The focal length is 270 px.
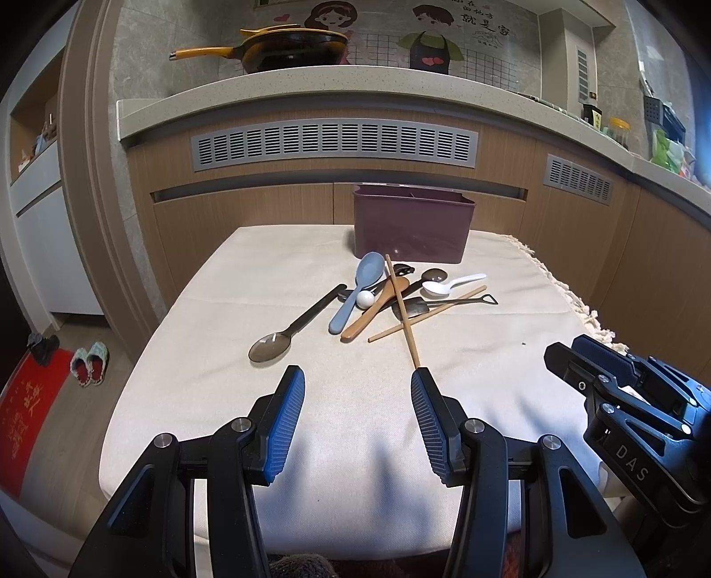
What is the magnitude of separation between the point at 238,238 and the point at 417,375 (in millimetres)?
475

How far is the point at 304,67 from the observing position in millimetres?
346

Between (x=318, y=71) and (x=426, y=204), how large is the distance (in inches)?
12.32

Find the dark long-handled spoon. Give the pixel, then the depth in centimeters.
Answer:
[291, 327], 28.6 centimeters

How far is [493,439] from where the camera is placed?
6.6 centimetres

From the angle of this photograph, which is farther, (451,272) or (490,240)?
(490,240)

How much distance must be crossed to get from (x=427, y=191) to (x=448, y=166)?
0.393 ft

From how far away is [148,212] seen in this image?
49.8 cm

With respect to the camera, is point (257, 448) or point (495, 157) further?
point (495, 157)

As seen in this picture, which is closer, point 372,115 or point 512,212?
point 372,115

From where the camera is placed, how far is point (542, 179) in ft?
1.58

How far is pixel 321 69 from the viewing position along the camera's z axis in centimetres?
35.0

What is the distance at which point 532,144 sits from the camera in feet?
1.44

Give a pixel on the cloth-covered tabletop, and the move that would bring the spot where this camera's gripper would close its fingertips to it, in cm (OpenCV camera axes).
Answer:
(213, 400), offset (-12.6, 5.4, 7.7)

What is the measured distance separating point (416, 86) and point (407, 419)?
51.3cm

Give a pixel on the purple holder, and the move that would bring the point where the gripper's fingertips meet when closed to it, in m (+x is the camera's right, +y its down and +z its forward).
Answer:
(413, 227), offset (0.085, -0.143, 0.259)

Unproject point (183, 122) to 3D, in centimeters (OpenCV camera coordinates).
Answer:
(-36.2, -37.2, 39.6)

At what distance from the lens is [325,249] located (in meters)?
0.45

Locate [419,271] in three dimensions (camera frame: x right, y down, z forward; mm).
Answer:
(93, -43, 400)

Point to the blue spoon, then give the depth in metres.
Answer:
[356,294], 0.330 metres

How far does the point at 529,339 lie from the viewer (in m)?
0.28
